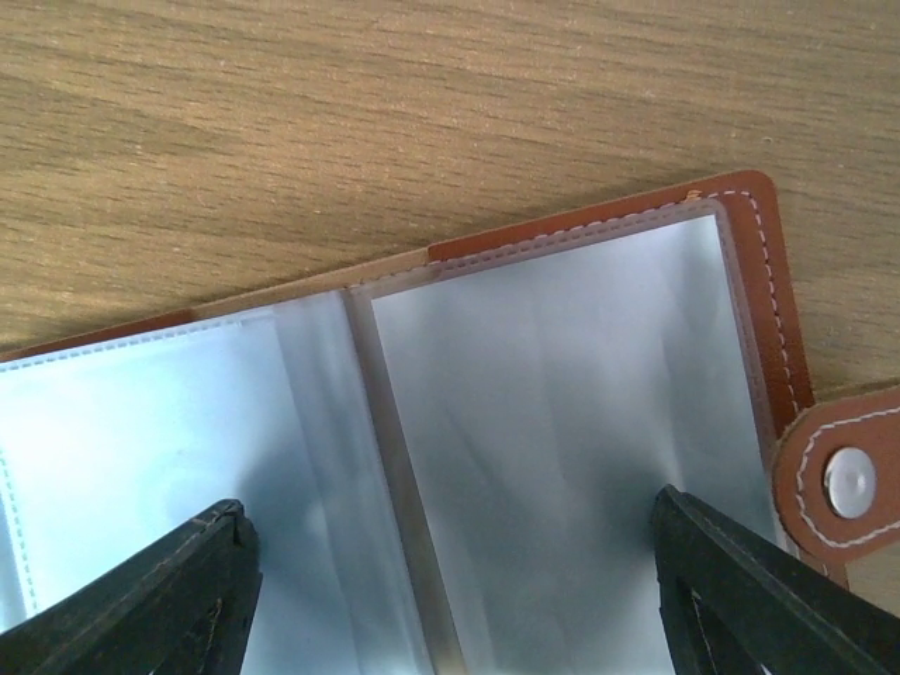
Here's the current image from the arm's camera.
The lateral correction needed for the open card holder near (563,408) is to the right.
To aim directly at the open card holder near (563,408), the end effector must shift, in its own camera frame, up.
Seen from the camera, the open card holder near (563,408) lies at a depth of 9 cm.
